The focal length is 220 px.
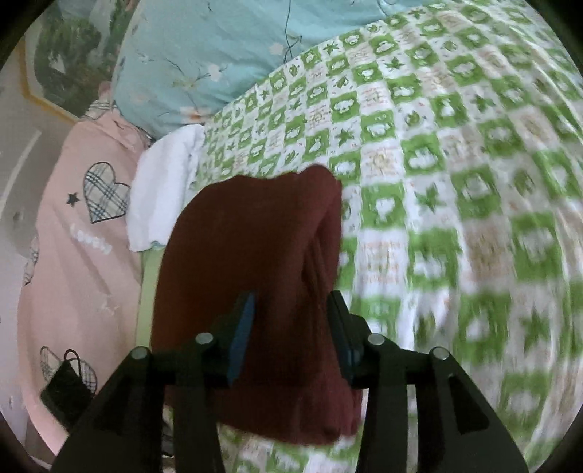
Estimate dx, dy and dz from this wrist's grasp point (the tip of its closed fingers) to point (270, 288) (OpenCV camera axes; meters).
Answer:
(-0.013, -0.006, 0.007)

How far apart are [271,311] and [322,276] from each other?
0.138 ft

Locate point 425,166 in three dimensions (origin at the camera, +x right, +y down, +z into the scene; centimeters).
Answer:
(11.6, -6.3, 15.7)

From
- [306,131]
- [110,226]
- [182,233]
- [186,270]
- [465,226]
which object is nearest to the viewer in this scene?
[465,226]

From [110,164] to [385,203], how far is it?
0.757 meters

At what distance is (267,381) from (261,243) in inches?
3.72

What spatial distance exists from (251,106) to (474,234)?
0.431 meters

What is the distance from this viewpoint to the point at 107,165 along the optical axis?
19.65 inches

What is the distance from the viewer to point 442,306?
0.115m

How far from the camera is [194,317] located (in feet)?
0.558

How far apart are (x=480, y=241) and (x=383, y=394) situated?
0.122 m

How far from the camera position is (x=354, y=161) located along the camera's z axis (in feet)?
0.674

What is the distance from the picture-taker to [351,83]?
0.229 metres

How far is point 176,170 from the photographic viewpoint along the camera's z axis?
1.533 ft

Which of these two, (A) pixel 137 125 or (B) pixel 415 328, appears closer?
(B) pixel 415 328

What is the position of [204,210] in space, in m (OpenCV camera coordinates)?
(-0.094, -0.032, 0.234)

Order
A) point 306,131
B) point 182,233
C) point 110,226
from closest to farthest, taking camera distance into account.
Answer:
point 182,233
point 306,131
point 110,226

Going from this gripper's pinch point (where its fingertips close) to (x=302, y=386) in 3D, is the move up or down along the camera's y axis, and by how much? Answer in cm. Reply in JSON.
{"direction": "down", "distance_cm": 4.4}

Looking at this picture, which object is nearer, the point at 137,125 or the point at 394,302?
the point at 394,302

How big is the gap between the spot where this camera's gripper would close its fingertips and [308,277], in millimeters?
23

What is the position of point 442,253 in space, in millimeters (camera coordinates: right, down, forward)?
(105, 10, 128)

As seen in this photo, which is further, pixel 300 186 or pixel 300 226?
pixel 300 186

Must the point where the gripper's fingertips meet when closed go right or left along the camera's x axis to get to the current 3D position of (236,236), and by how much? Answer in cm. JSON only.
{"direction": "left", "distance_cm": 4.5}

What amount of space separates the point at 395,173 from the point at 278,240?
11.8cm

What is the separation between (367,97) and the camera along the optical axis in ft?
0.695

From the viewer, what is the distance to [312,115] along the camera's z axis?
26.7cm

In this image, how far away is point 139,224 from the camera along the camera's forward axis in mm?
573
